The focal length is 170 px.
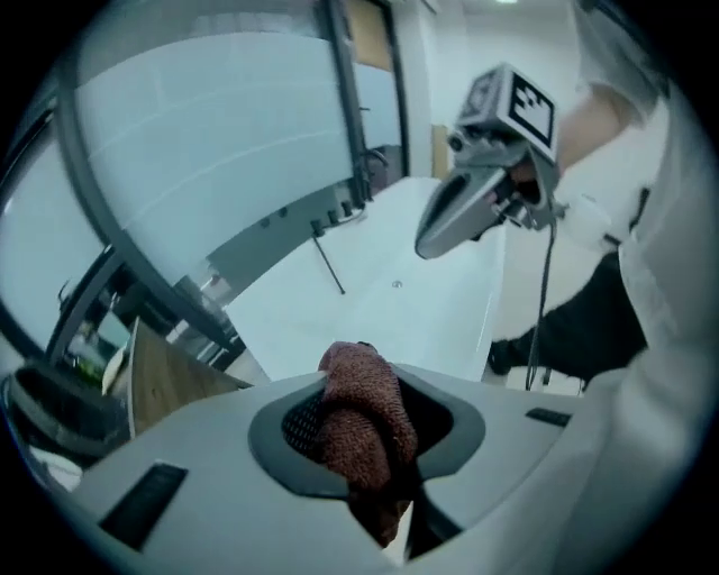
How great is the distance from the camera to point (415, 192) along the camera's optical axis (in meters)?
1.02

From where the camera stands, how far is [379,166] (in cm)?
146.6

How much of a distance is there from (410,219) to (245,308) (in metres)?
0.84

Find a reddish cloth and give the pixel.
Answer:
(360, 421)

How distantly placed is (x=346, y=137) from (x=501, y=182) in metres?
1.45

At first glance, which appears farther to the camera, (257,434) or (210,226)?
(210,226)

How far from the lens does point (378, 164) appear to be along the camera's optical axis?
144.1 cm

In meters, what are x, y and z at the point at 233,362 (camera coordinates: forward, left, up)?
(0.956, 0.883, -0.509)

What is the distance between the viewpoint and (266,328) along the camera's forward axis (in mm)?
455

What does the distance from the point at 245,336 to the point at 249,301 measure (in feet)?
0.49

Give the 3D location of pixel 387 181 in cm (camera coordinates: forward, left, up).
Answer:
(164.3, -27.2, 114.9)

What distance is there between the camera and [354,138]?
3.528ft

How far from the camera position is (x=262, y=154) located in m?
0.72

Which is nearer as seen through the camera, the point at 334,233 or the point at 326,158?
the point at 334,233

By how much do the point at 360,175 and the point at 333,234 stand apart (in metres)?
0.88

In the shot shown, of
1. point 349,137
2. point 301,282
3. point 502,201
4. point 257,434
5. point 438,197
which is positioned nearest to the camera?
point 257,434

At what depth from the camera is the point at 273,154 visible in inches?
30.33

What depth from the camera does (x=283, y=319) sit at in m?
0.49
